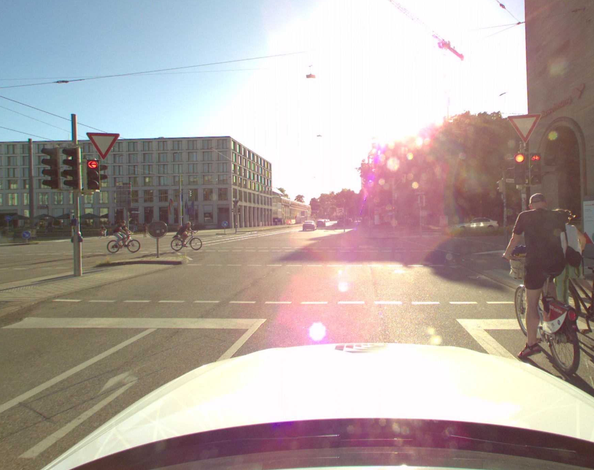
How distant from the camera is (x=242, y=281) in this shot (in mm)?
8811

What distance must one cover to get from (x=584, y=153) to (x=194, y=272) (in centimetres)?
1299

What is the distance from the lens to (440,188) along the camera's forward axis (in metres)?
40.0

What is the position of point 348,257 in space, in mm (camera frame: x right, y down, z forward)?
(2234, 922, 13851)

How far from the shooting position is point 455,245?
17137 mm

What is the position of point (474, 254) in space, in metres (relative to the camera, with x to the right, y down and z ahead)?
(7.51, 0.84, 12.90)

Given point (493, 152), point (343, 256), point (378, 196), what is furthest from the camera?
point (378, 196)

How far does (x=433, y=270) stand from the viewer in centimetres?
968

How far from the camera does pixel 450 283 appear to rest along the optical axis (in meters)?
7.57

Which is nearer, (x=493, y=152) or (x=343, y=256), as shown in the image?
(x=343, y=256)

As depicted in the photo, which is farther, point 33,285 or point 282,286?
point 33,285

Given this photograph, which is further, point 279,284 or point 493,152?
point 493,152

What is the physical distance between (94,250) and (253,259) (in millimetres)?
12556

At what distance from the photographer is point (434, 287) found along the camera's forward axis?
7245 millimetres

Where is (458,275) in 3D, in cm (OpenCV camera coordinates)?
(455, 113, 866)

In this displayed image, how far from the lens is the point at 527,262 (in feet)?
10.6

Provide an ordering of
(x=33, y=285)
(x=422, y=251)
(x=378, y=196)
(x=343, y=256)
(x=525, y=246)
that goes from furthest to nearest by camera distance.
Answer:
(x=378, y=196) > (x=422, y=251) > (x=343, y=256) > (x=33, y=285) > (x=525, y=246)

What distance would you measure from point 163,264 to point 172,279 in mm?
3189

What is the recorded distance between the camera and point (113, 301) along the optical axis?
7.28 metres

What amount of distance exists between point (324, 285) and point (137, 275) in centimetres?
556

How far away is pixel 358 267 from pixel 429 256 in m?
4.41

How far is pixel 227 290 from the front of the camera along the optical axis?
7.83 meters

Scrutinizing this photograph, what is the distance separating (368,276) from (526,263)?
5867 mm
